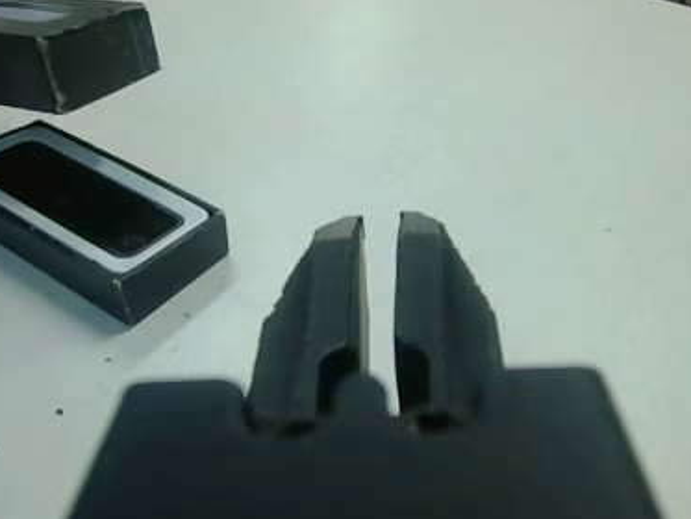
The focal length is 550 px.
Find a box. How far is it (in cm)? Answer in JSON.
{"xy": [110, 228], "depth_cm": 19.0}
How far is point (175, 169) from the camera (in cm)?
25.7
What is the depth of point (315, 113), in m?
0.31
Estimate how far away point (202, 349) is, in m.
0.18
